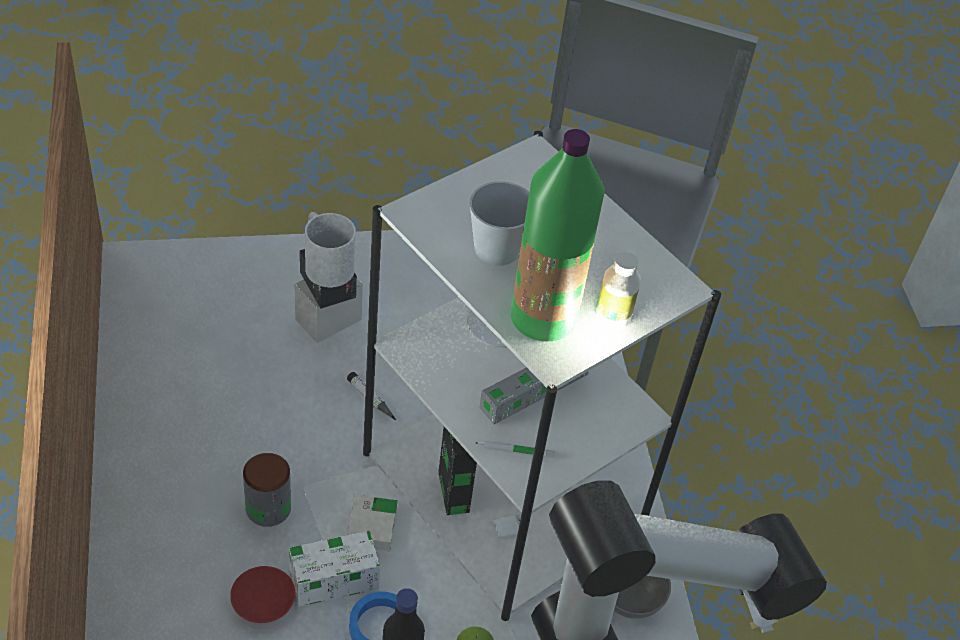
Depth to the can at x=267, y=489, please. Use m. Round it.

2.2

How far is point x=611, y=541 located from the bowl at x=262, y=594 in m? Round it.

0.7

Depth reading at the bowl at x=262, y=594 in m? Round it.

2.2

